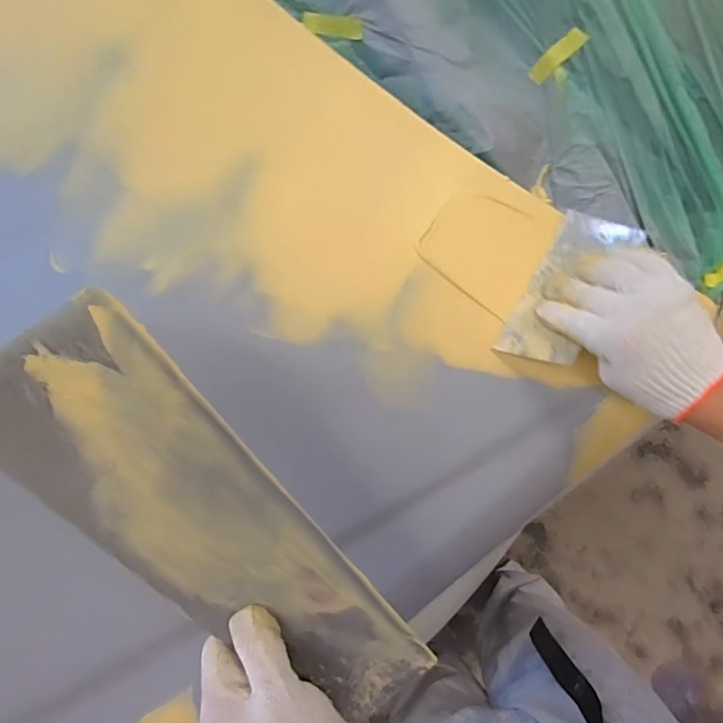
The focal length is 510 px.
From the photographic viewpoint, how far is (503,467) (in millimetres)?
455

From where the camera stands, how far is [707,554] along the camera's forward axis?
4.041ft

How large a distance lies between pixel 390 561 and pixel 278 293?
261mm

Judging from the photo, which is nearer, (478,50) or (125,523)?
(125,523)

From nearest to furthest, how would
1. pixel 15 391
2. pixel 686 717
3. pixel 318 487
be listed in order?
1. pixel 15 391
2. pixel 318 487
3. pixel 686 717

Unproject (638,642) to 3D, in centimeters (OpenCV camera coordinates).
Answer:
(76.8, 77.8, 121.6)

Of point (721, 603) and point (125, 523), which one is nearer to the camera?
point (125, 523)

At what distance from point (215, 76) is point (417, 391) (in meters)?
0.324

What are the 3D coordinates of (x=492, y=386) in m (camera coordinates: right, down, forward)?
(0.122, 0.025, 0.458)

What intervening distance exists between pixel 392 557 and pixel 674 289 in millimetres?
322

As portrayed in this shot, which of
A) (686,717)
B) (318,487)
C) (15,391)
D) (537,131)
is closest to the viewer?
(15,391)

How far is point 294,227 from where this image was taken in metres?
0.481

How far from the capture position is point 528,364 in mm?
460

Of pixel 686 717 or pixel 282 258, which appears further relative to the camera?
pixel 686 717

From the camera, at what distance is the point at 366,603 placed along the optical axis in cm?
33.5

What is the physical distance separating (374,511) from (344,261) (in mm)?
226

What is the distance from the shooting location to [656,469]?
4.179ft

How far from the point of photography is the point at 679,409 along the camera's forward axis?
361mm

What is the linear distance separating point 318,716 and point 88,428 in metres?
0.219

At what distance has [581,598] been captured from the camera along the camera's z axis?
4.113 ft

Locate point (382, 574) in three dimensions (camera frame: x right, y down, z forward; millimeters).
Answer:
(20, 200, 446)

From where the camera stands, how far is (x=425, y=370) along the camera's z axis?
464 millimetres

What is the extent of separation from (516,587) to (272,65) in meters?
0.848
